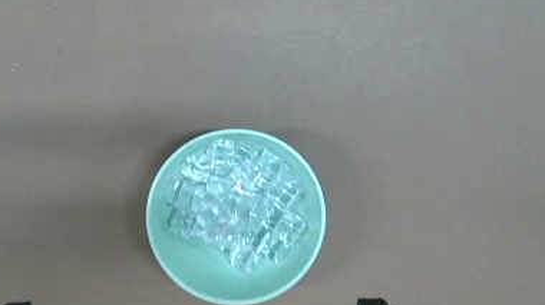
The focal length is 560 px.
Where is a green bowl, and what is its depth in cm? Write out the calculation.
Position in the image: (192, 264)
Edge pixels: (147, 217), (324, 217)
Size in pixels = 324 - 147 = 177 px
Actual size ≈ 13.5 cm
Distance from the camera = focal length × actual size / size in pixels = 560 × 13.5 / 177 = 42.7 cm
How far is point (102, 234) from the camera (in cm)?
47.0
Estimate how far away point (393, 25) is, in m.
0.455
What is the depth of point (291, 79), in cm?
45.9
